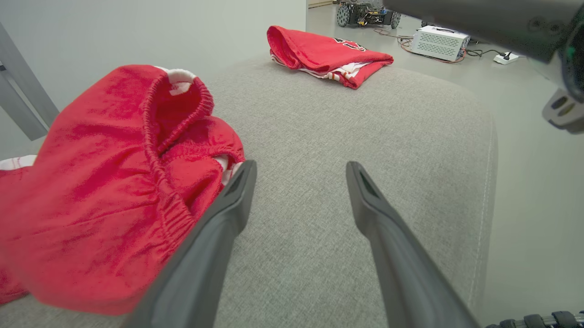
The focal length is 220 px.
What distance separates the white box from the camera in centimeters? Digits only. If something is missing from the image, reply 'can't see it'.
154.4
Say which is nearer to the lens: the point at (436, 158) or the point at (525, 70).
point at (436, 158)
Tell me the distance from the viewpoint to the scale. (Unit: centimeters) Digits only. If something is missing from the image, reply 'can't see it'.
can't see it
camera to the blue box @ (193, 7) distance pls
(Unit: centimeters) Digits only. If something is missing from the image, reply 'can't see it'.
can't see it
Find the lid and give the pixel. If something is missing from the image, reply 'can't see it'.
can't see it
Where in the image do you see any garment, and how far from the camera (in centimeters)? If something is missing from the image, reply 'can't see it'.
(101, 181), 13.4 centimetres
